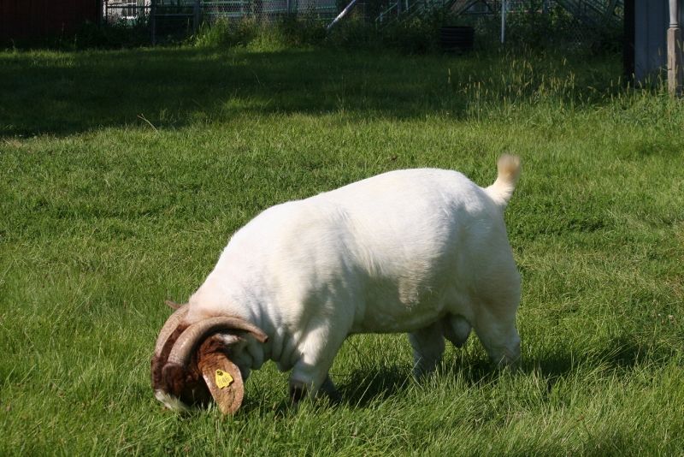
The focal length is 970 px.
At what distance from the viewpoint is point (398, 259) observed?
179 inches

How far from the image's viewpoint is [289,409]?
429cm

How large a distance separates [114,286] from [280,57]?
45.6 ft

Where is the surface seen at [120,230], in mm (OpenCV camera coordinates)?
(-1879, 18, 8227)

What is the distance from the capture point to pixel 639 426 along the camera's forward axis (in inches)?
173

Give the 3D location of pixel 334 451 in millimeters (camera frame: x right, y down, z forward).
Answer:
(-31, 936, 4066)

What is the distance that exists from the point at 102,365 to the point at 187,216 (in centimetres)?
377

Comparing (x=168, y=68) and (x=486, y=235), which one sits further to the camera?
(x=168, y=68)

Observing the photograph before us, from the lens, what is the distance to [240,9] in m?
28.1

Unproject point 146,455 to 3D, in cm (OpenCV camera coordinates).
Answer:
(-80, 92, 394)

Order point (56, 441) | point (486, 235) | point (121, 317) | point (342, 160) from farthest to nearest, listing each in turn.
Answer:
point (342, 160) > point (121, 317) > point (486, 235) > point (56, 441)

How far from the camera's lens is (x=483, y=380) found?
503 cm

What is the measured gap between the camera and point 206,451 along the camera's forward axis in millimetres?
3971

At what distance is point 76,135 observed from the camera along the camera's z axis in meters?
12.2

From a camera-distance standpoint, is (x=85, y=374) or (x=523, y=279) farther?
(x=523, y=279)

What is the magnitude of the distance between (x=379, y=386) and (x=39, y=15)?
23.6 metres

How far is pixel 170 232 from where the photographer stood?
8.16m

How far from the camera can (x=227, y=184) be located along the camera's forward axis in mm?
9508

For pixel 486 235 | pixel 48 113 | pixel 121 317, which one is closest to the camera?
pixel 486 235

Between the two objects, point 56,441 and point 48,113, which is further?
point 48,113

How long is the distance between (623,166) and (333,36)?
547 inches

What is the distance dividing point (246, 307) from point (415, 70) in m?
13.8

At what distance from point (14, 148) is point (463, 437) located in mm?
8447
